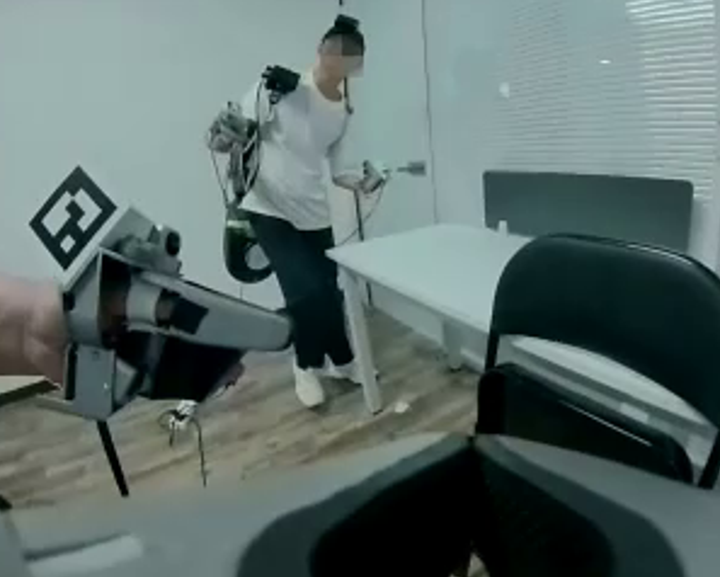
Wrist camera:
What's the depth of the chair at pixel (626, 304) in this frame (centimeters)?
40.5

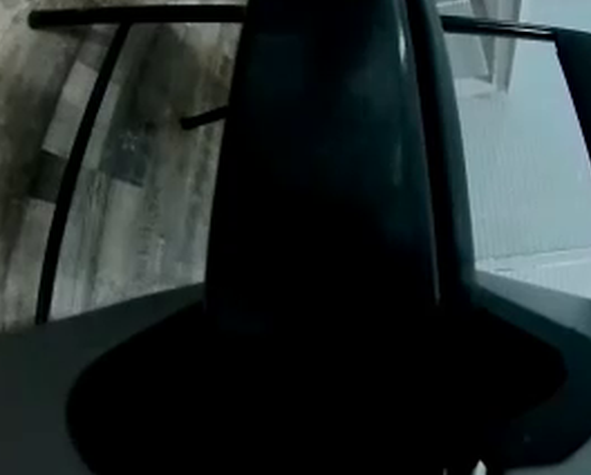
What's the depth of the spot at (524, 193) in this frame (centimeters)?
98.3

